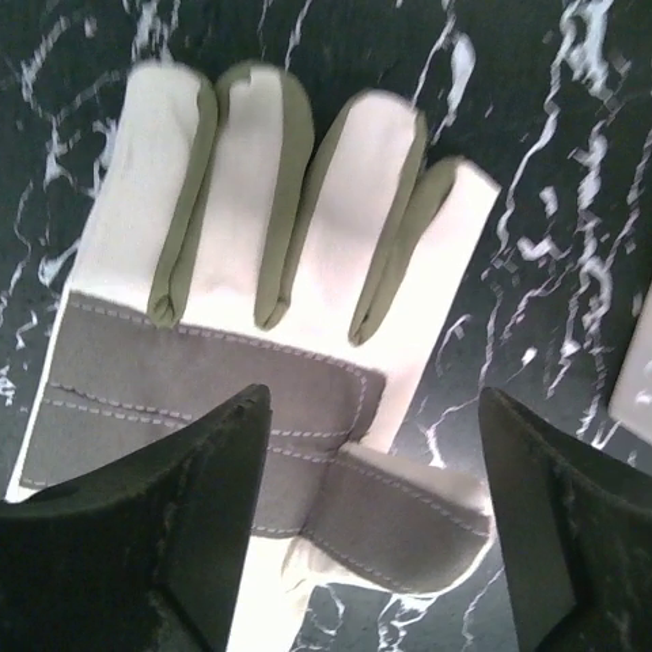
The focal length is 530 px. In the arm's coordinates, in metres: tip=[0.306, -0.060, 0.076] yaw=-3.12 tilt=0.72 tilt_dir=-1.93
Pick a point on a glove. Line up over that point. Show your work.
Glove: at (226, 275)
Where the gripper would land: (328, 348)
Offset right in the image ≈ -0.036 m
Offset up in the image ≈ 0.030 m
Image right, in the arm's axes = (cos(yaw), sin(yaw)) = (cos(-3.12), sin(-3.12)) = (-1.000, -0.022)
Image up, in the arm's axes = (-sin(yaw), cos(yaw)) = (0.022, -1.000)
Move = offset right · image right + offset up · image up = -0.036 · (-1.000, -0.022) + 0.030 · (0.022, -1.000) = (0.037, -0.029) m
New position = tip + move = (0.306, -0.060) + (0.037, -0.029) = (0.343, -0.089) m
Length of the move = √(0.037² + (-0.029)²) = 0.047 m
Already lined up (within 0.02 m)? 0.047 ≥ 0.02, so no
